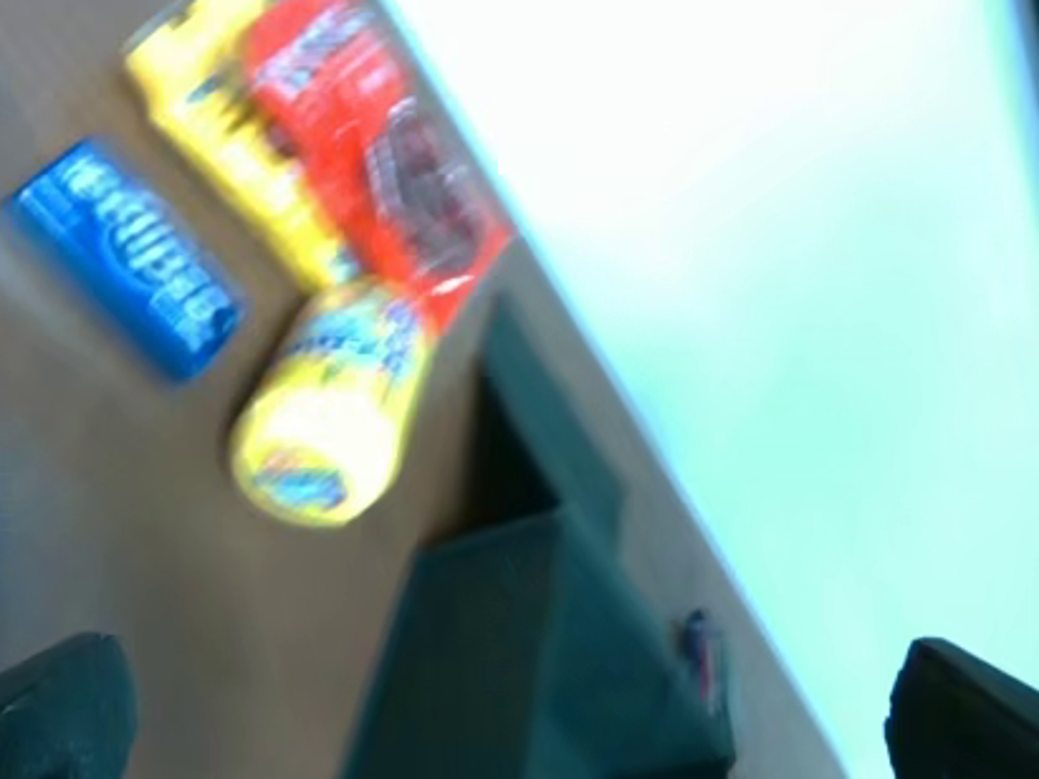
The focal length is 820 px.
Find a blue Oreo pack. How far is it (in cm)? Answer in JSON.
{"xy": [89, 211], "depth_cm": 25.2}
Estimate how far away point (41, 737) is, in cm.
7.9
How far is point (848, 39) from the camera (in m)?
0.572
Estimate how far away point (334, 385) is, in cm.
28.7
